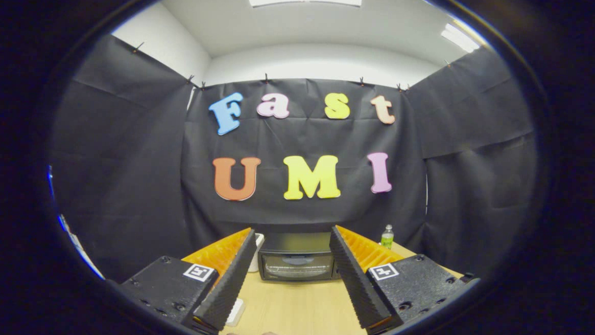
Input: Now determine: the green bottle near <387, 237> or the surface at <231, 153>, which is farther from the camera? Answer in JSON.
Output: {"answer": "surface at <231, 153>"}
Input: I'm trying to tell which is farther from the camera, the black toaster oven near <298, 258> or the surface at <231, 117>. Answer in JSON.
Output: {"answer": "surface at <231, 117>"}
Input: What's the z-distance of the surface at <223, 179> from the camera, in m? Answer in JSON.
Output: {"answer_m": 0.937}
Input: Of the surface at <347, 79> and the surface at <298, 133>, is the latter farther from the camera? Answer in JSON.
Output: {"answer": false}
Input: Length of the straight line joining the green bottle near <387, 237> and the black toaster oven near <298, 258>, in m? Answer in JSON.
Output: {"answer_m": 0.454}
Input: Between the surface at <254, 142> and the surface at <231, 153>, what's the distance, in m? Answer in JSON.
Output: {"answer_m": 0.165}
Input: the depth at the surface at <285, 165>, in m? Answer in JSON.
Output: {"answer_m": 1.005}
